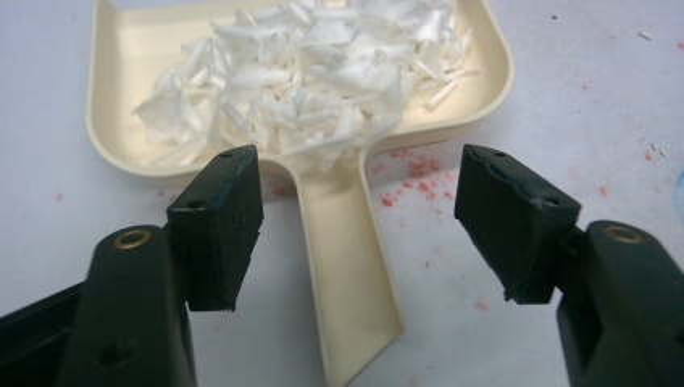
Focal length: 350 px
Q: Let me know the depth of the cream plastic dustpan at column 355, row 266. Report lengths in cm. Format: JSON
A: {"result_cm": 13.6}
Q: Tell me the distance from the camera to the spot at column 478, row 153. Report lengths in cm. Format: JSON
A: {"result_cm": 9.5}
Q: How far is the cream plastic dustpan at column 355, row 266 located from the spot at column 179, row 18? Report lengths in cm. Format: JSON
A: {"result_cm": 15.2}
